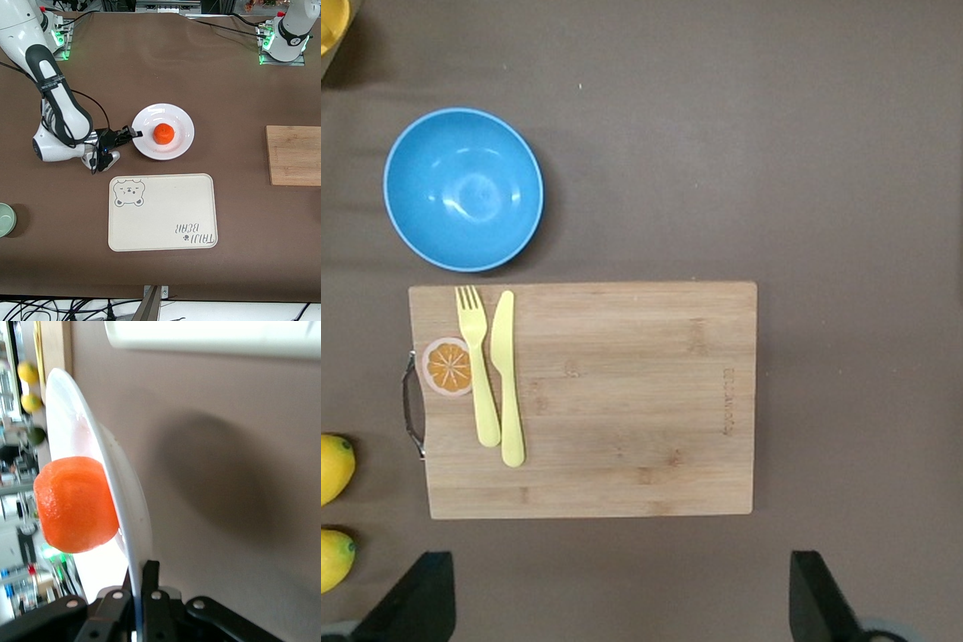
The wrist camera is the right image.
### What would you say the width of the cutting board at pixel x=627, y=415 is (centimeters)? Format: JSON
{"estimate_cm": 32.3}

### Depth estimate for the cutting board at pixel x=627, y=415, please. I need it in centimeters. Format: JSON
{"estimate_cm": 56.1}

